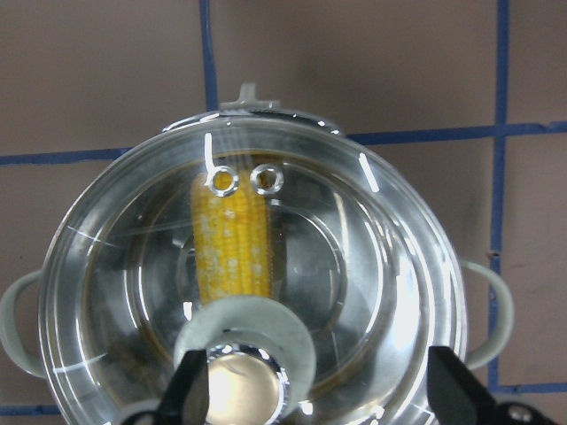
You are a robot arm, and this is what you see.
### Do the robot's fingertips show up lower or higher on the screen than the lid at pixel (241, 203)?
lower

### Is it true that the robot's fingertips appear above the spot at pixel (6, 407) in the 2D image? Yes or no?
yes

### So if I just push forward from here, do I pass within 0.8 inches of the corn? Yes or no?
no

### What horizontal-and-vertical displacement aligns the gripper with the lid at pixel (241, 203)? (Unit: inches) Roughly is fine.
left: 2 and up: 2

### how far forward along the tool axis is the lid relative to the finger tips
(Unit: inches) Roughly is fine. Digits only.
4

